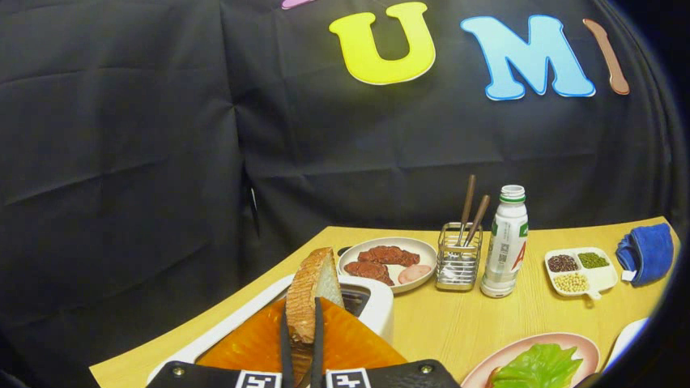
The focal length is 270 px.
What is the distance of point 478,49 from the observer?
566mm

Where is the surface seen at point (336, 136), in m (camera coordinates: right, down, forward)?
(-0.023, -0.205, 0.810)

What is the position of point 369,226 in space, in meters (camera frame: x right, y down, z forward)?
(0.079, 0.116, 0.829)

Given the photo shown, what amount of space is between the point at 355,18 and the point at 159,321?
130.1 centimetres

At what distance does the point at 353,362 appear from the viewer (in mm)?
79

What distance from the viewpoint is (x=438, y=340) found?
297 mm

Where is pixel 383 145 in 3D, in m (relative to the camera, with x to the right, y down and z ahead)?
(0.114, -0.161, 0.756)

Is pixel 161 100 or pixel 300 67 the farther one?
pixel 300 67

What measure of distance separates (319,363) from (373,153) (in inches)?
28.84

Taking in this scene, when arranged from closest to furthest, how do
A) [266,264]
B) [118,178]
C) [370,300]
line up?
[370,300], [118,178], [266,264]

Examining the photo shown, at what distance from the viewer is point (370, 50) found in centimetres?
69.8

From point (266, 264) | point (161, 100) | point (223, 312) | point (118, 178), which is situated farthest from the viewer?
point (266, 264)

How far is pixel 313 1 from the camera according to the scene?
718mm

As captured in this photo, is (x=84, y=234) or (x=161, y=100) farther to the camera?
(x=161, y=100)

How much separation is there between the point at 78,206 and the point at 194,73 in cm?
63.5

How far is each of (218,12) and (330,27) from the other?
52.4 centimetres

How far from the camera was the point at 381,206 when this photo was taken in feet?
2.63

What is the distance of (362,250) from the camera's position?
1.867ft

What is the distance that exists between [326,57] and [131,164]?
710 millimetres

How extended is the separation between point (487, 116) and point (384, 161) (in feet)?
1.11

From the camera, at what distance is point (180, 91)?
2.248 ft

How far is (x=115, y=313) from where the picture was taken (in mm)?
468

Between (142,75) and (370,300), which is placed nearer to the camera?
(370,300)
